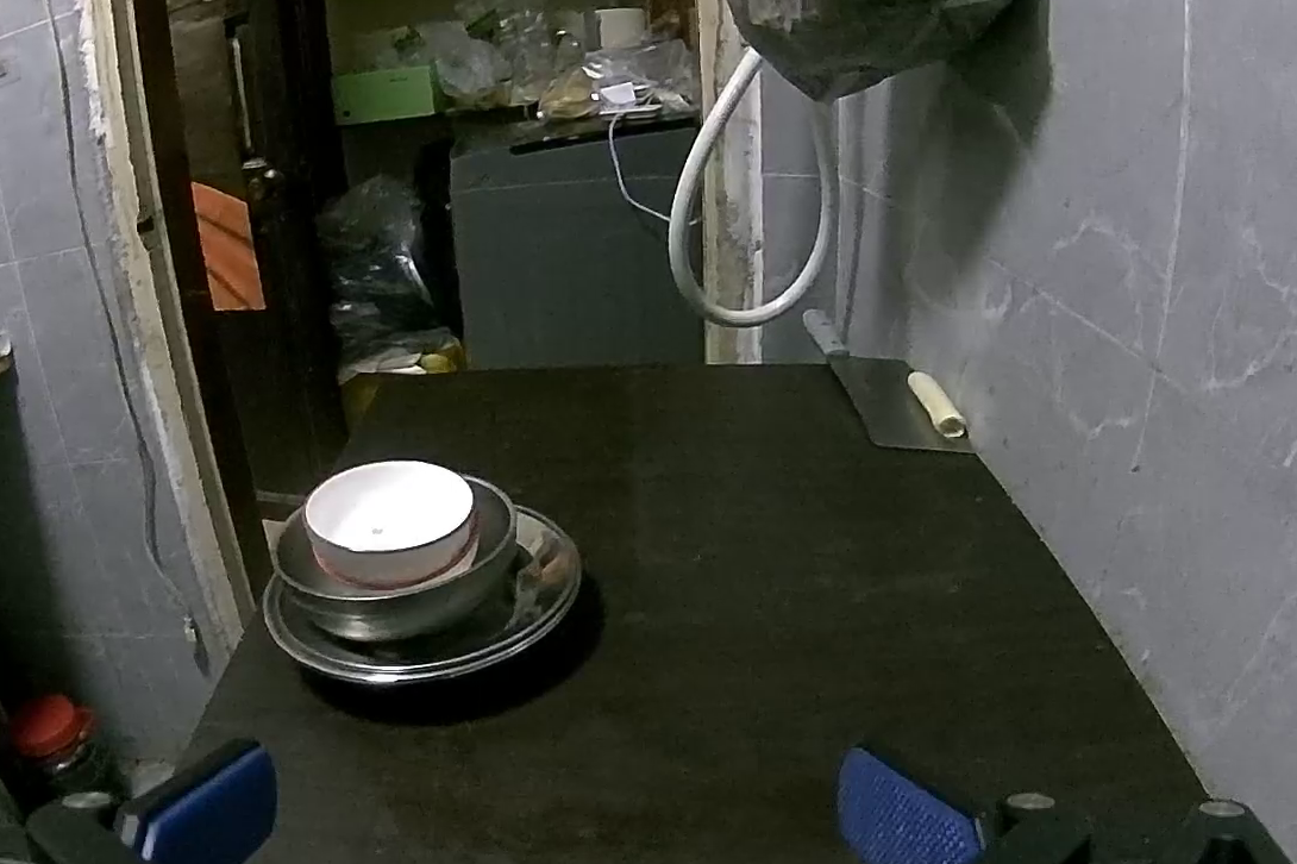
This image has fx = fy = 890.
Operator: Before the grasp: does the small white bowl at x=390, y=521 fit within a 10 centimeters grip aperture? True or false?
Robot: True
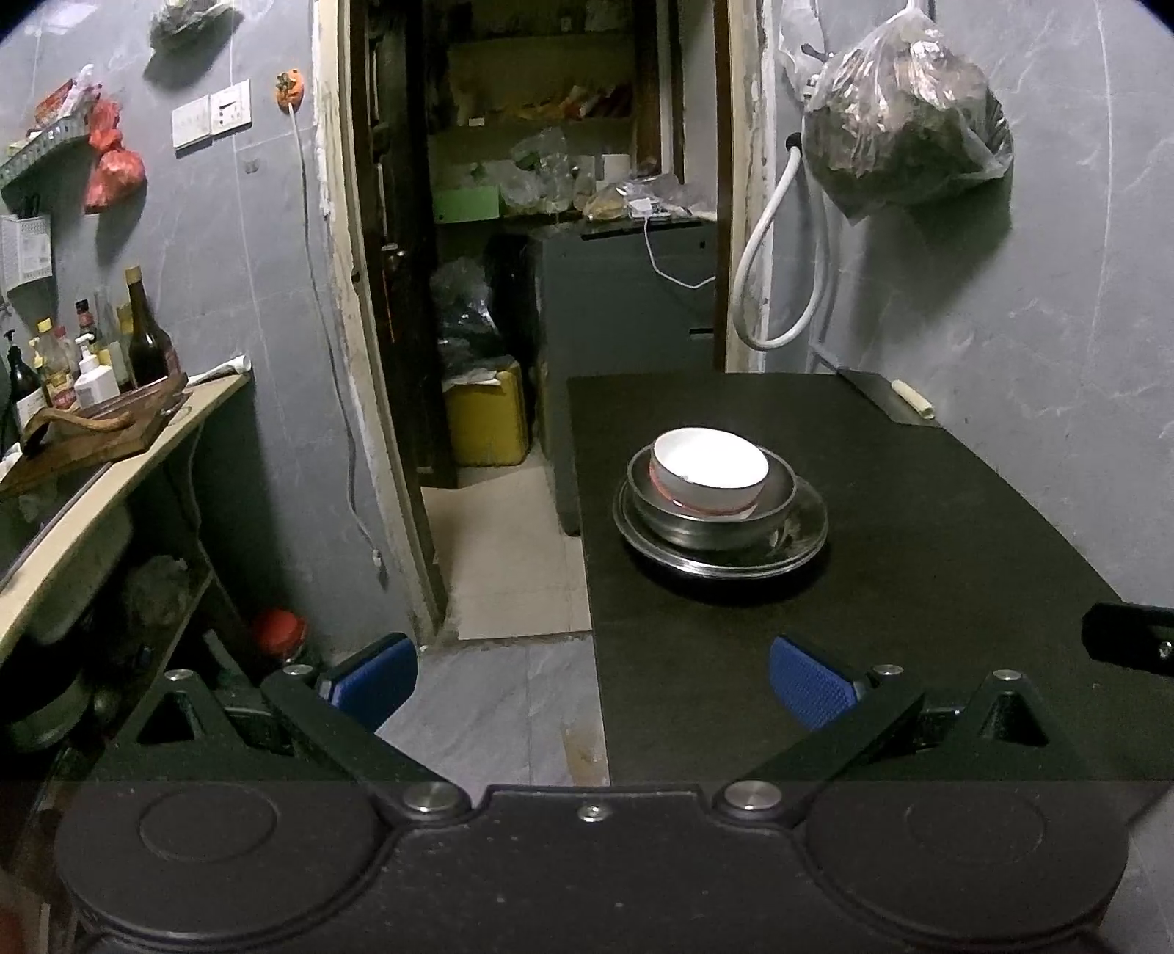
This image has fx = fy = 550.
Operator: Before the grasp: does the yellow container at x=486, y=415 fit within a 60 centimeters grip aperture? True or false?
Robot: True
